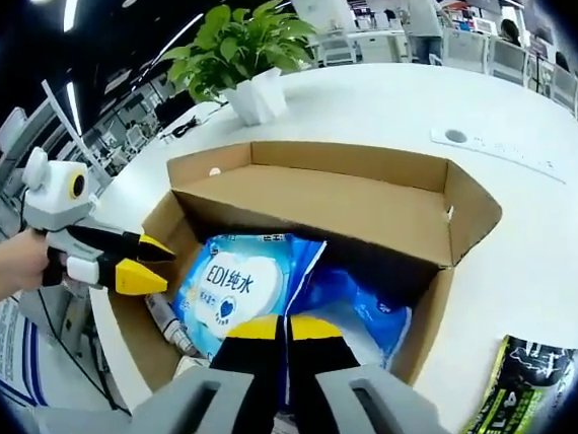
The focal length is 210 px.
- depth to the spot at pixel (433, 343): 63 millimetres
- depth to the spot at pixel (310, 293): 128 millimetres
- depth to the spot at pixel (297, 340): 78 millimetres
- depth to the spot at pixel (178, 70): 380 millimetres
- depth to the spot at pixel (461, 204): 114 millimetres
